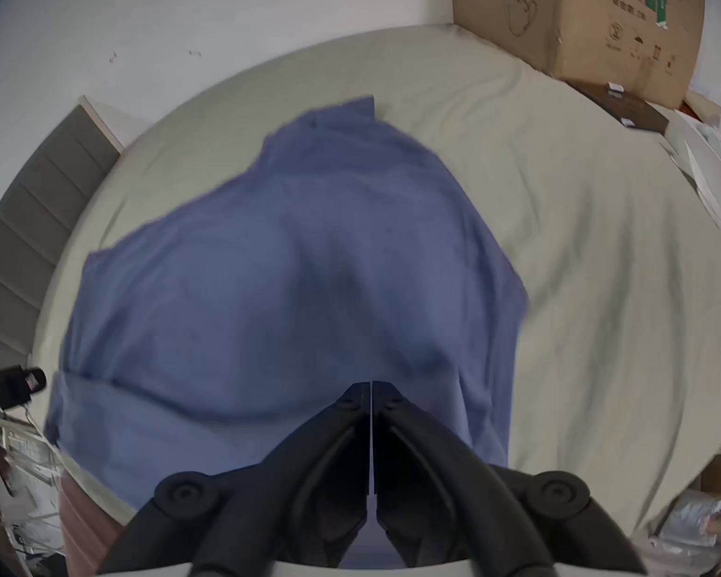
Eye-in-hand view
### From the camera, how far is the surface at (535, 68)?
a: 15 cm
b: 48 cm
c: 22 cm
d: 32 cm
d

### Could you work out the distance between the surface at (195, 228) and the surface at (483, 185)?
a: 32 cm
b: 20 cm
a

### Distance of the surface at (195, 228) from the lens?
a: 15 cm
b: 28 cm
c: 8 cm
d: 4 cm
b

### Estimate the distance from the camera to the surface at (430, 124).
a: 27 cm
b: 12 cm
c: 6 cm
a

